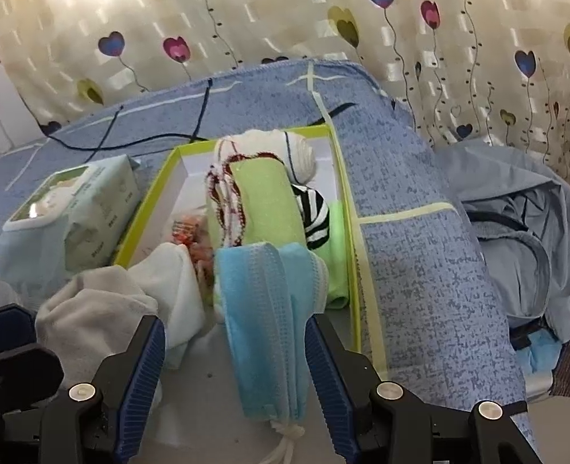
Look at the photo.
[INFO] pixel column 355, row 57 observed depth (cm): 54.0
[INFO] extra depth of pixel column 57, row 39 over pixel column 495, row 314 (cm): 26.6
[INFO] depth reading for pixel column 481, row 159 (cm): 54.1
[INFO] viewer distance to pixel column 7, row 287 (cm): 17.8
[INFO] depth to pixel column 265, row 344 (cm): 14.6
